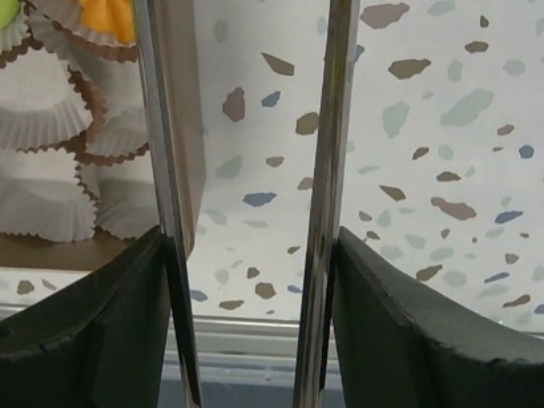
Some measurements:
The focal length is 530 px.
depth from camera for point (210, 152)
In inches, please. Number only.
11.4
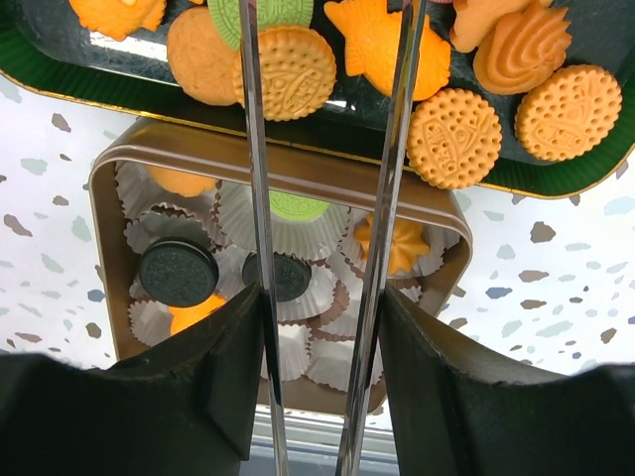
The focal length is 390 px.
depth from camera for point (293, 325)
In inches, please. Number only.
10.8
